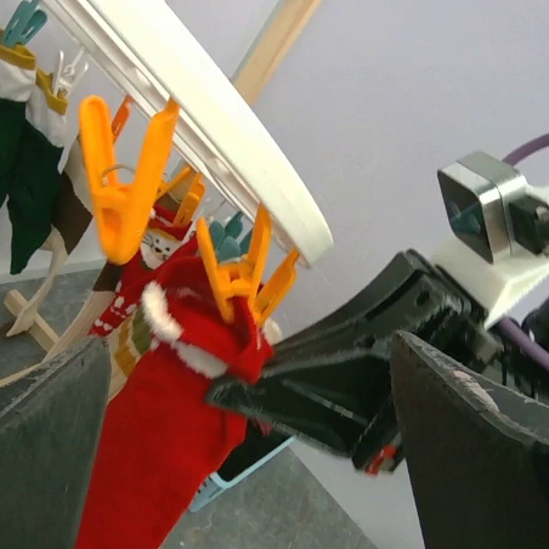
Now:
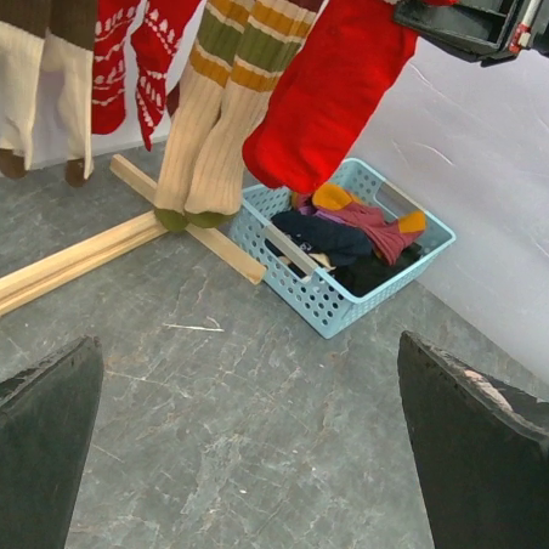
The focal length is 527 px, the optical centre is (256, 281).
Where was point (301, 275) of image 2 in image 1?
hidden
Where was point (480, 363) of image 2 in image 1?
[334, 540]
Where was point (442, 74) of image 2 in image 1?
[332, 267]
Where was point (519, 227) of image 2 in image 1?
hidden
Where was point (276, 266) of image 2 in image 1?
hidden
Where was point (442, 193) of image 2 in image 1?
hidden
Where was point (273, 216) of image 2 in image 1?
hidden
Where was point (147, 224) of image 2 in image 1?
hidden
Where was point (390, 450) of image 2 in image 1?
out of view
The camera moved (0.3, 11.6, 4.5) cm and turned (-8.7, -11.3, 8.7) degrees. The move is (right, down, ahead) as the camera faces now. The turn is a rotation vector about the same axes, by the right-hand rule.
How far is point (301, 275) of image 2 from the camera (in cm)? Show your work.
In image 1: hidden, so can't triangulate
Depth by eye ≈ 63.8 cm
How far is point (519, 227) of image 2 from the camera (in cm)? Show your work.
In image 1: hidden, so can't triangulate
Depth by eye ≈ 73.1 cm
